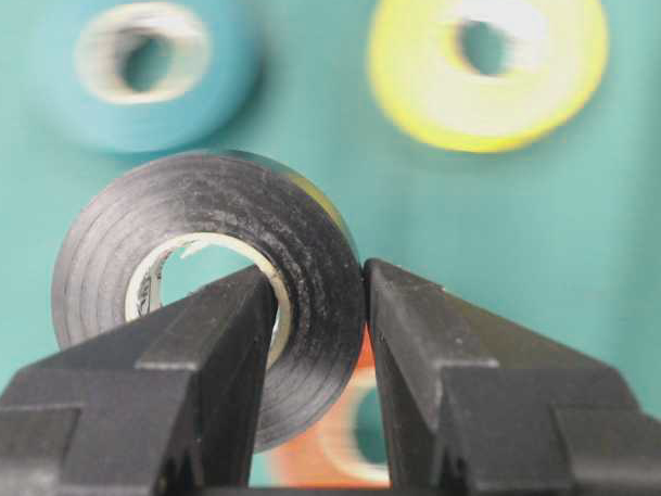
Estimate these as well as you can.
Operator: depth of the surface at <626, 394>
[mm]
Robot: Around 81 millimeters.
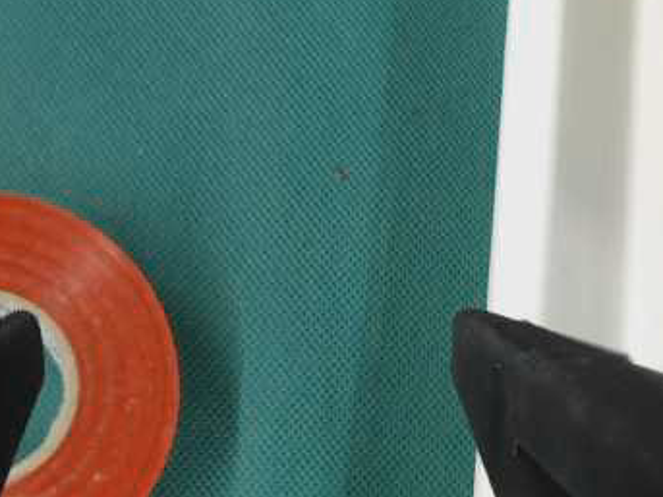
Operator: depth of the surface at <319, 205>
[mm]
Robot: Around 263 millimeters.
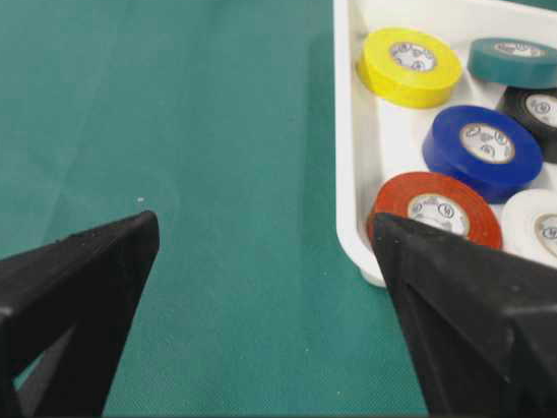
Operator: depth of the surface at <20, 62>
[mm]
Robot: Around 438 millimeters.
